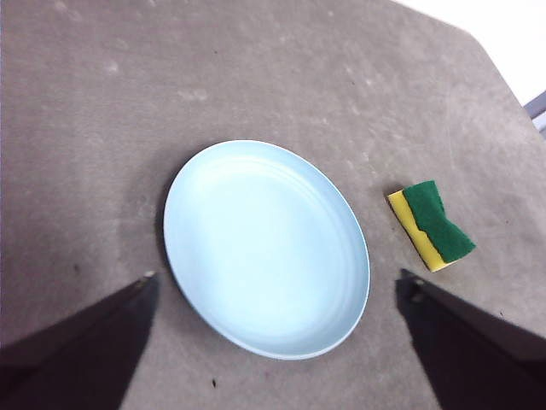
The approach-axis offset between the TCP and the plate seen at <266, 243> is 0.205 m.
The left-right offset of the plate seen at <266, 243> with respect to the end effector is 0.012 m left.
Straight-line range from the fingertips to the sponge seen at <440, 243>: 0.364 m.
